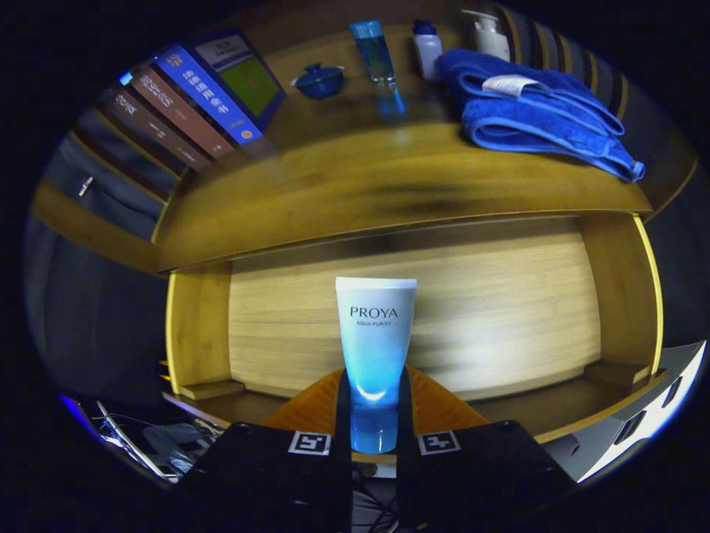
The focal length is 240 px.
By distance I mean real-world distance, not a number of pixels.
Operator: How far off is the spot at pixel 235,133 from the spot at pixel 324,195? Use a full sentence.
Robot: Taking depth into account, the spot at pixel 324,195 and the spot at pixel 235,133 are 7.8 inches apart.
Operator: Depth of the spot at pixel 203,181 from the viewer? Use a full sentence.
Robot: The spot at pixel 203,181 has a depth from the camera of 10.3 inches.
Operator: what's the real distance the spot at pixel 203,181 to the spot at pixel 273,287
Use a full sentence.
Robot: As the crow flies, the spot at pixel 203,181 to the spot at pixel 273,287 is 7.9 inches.
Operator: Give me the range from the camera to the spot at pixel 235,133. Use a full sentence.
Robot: In camera coordinates, the spot at pixel 235,133 has a depth of 9.5 inches.
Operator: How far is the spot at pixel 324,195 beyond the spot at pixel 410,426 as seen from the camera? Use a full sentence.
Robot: The depth of the spot at pixel 324,195 minus the depth of the spot at pixel 410,426 comes out to 4.5 inches.
